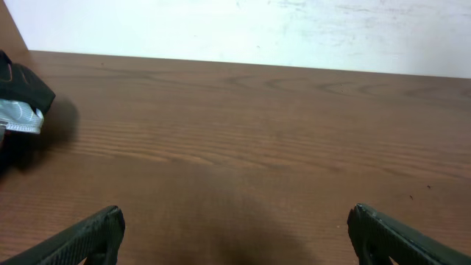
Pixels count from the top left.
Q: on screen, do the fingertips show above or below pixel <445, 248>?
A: The fingertips appear above pixel <445, 248> in the image.
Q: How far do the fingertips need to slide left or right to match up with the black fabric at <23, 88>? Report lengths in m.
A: To line the gripper up with the black fabric at <23, 88>, it needs to move 0.256 meters to the left.
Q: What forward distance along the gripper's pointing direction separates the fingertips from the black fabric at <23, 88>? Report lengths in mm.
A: In the gripper's forward direction, the gap from the tips to the black fabric at <23, 88> measures 207 millimeters.
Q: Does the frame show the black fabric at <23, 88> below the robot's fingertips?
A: No.
